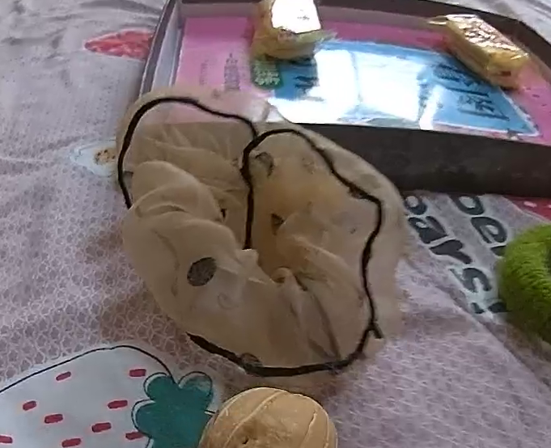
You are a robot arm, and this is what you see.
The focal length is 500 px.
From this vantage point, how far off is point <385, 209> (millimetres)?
154 millimetres.
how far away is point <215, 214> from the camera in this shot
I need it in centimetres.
14.9 centimetres.
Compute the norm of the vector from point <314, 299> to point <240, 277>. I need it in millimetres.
23 millimetres.
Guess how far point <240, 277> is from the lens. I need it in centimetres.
14.0 centimetres.
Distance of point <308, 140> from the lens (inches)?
6.3 inches.
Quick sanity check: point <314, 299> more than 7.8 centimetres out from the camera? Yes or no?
Yes.
